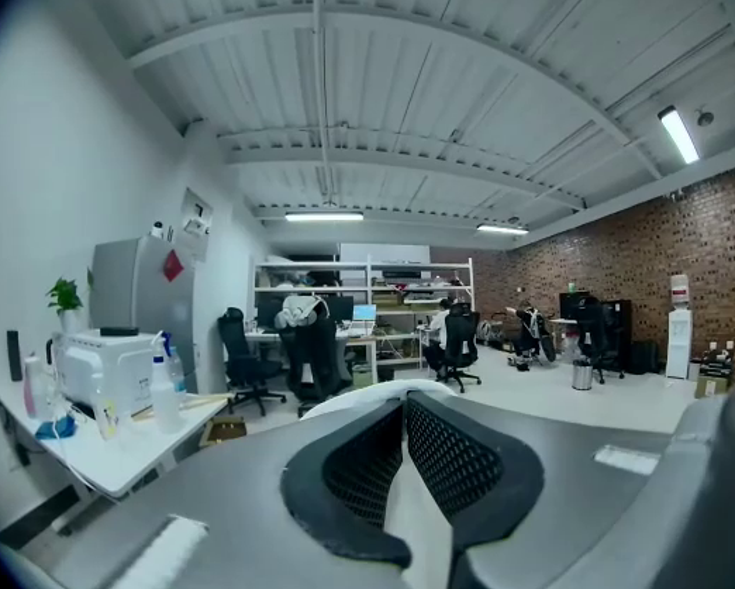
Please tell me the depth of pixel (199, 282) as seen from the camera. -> Looks like 5.7 feet.
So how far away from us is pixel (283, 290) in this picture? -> It's roughly 10.7 feet from the lens.
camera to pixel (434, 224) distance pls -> Roughly 11.9 feet from the viewpoint.
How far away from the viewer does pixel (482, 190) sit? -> 8.8 feet or so.
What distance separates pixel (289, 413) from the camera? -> 6.5 feet.
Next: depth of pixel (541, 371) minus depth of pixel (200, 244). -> Around 2.4 feet, I think.
